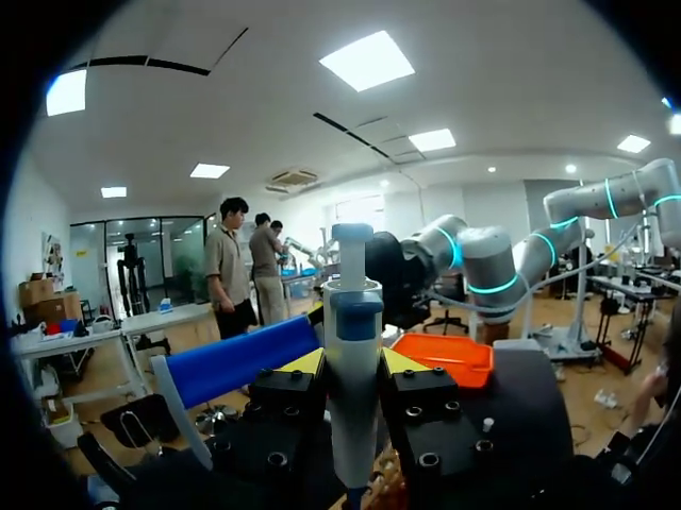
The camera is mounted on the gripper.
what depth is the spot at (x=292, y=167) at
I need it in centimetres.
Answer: Close to 354.4 centimetres.
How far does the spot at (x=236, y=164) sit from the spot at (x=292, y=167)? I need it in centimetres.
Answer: My estimate is 97.5 centimetres.
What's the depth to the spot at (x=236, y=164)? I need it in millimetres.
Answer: Roughly 2964 millimetres from the viewpoint.
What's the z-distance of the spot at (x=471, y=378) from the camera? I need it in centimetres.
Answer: 46.8 centimetres or so.
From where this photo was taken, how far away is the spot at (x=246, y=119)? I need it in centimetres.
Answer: Approximately 187.0 centimetres.
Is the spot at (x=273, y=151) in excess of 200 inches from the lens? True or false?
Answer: false
